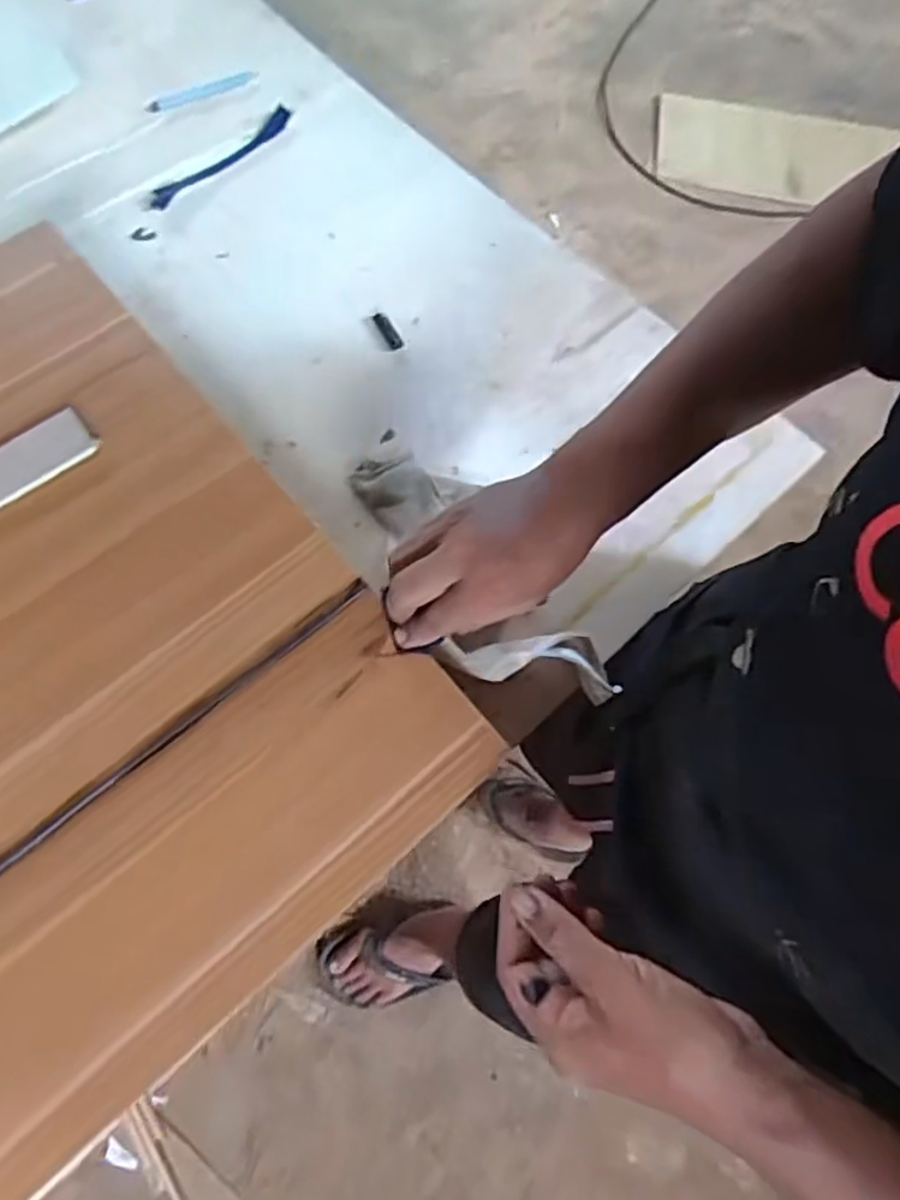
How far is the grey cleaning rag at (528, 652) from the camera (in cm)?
56.5
